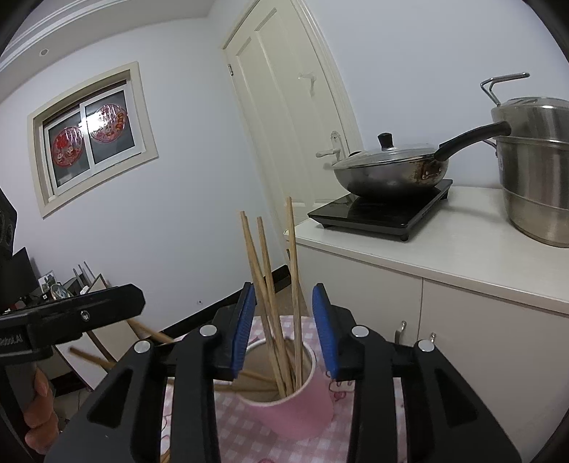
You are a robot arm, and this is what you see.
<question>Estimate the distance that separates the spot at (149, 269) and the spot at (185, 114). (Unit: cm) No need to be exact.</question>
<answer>112cm.</answer>
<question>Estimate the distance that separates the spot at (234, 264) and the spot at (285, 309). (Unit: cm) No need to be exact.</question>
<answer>52cm.</answer>
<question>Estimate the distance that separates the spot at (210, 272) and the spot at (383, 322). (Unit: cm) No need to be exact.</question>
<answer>140cm.</answer>
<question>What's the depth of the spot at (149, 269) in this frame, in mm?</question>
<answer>1342mm.</answer>
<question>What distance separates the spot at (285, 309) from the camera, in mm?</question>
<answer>1490mm.</answer>
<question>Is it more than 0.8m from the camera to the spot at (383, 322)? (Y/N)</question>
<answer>N.</answer>
